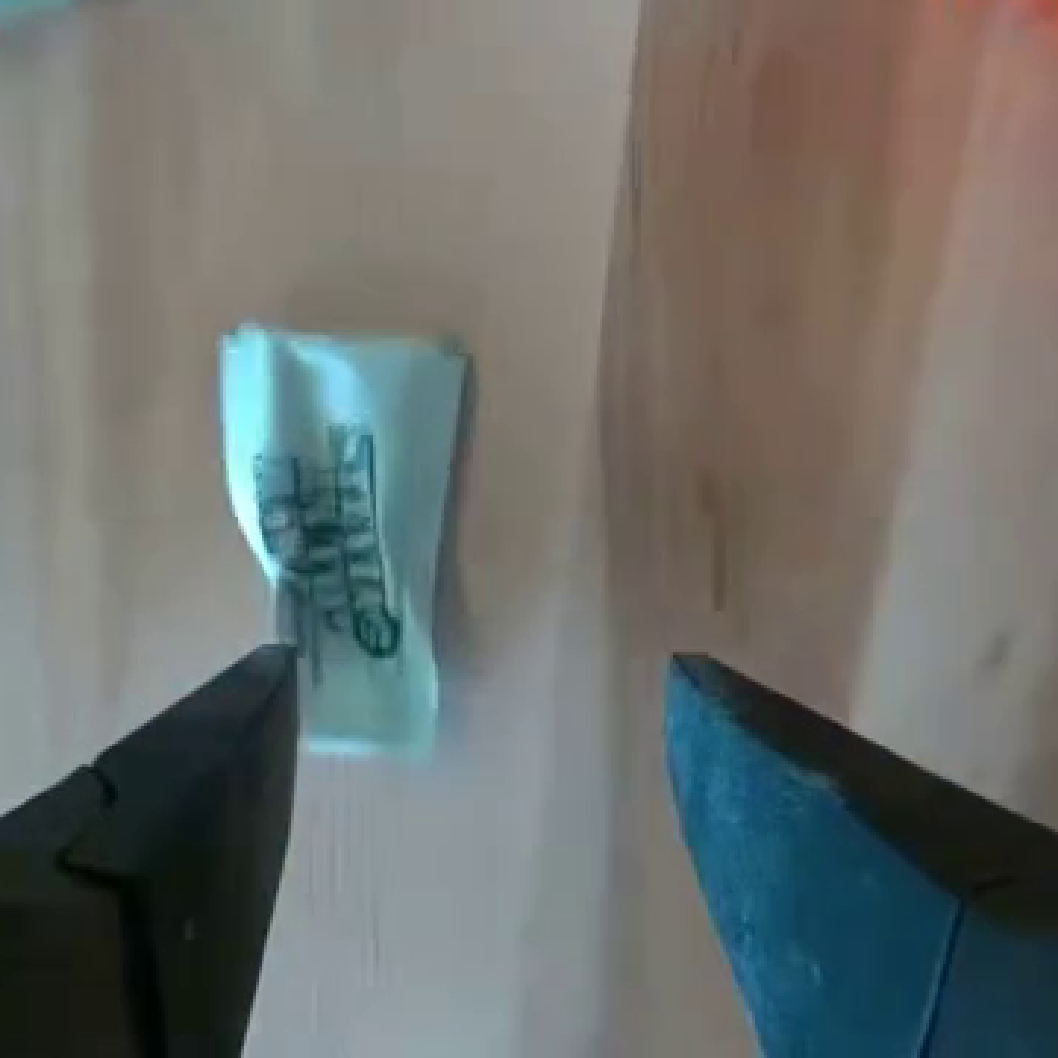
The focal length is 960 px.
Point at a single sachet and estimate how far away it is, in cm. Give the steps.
Pixel: (357, 706)
Opposite edges: (318, 752), (347, 336)
Apparent size = sqrt((347 - 318)^2 + (752 - 336)^2) = 417 px
Actual size ≈ 6.2 cm
Distance from the camera = focal length * actual size / apparent size = 960 * 6.2 / 417 = 14.3 cm
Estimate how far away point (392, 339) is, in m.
0.14
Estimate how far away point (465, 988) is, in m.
0.16
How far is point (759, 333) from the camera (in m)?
0.13
